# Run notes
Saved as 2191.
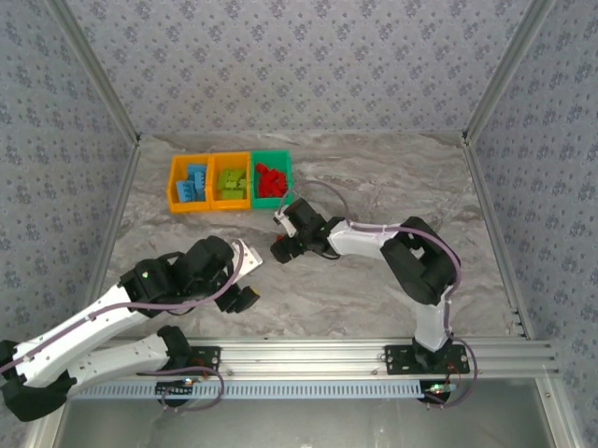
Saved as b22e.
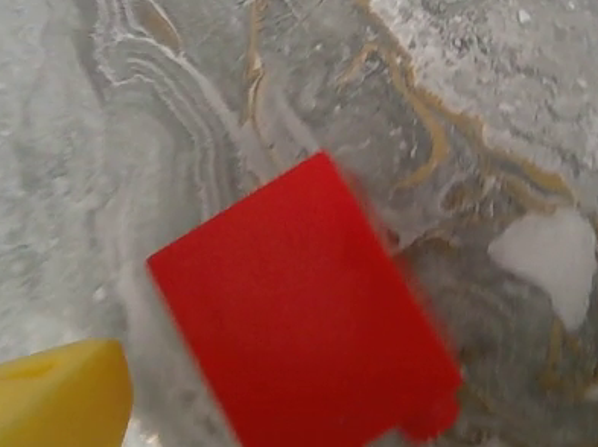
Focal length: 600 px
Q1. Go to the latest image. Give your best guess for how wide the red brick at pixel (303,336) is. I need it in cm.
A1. 3

